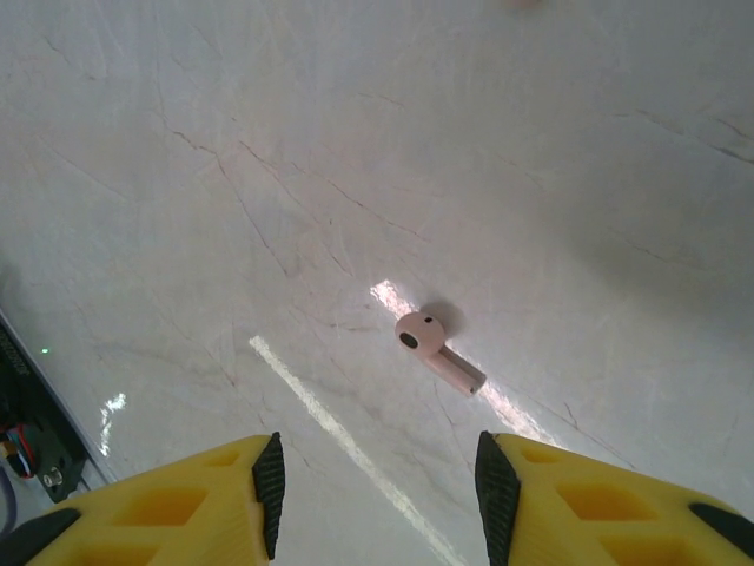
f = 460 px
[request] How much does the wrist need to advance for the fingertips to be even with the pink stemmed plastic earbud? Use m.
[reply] approximately 0.052 m
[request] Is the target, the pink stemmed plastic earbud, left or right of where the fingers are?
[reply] right
